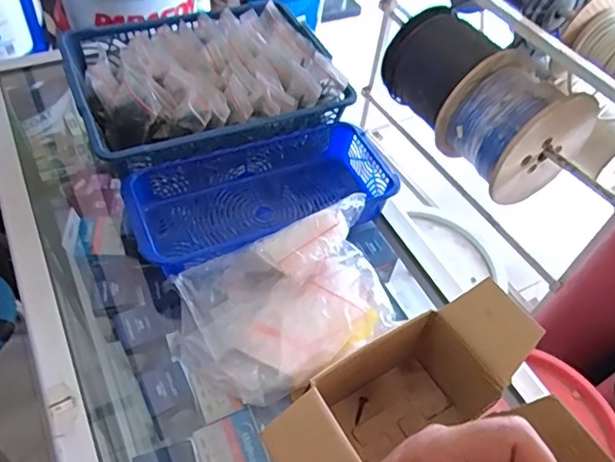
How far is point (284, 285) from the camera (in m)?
0.434
